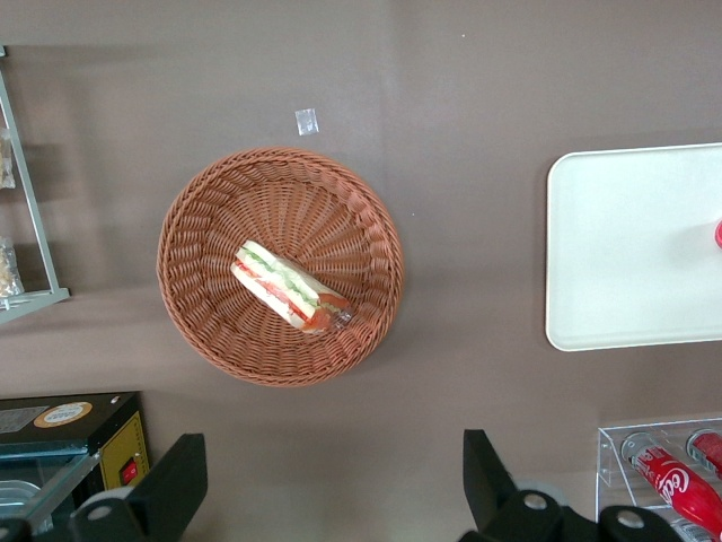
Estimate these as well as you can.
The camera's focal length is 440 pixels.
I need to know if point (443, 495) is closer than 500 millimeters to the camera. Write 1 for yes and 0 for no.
0
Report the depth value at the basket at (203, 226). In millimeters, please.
The depth of the basket at (203, 226) is 547 millimeters.
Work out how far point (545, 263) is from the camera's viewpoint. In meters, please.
The camera is separated from point (545, 263) by 0.584 meters.
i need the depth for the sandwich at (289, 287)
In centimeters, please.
The sandwich at (289, 287) is at a depth of 48.4 centimeters.
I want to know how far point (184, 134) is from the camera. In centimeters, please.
The depth of point (184, 134) is 54.6 centimeters.
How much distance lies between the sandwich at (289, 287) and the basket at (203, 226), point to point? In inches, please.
A string stretched from the sandwich at (289, 287) to the basket at (203, 226) would measure 6.1 inches.
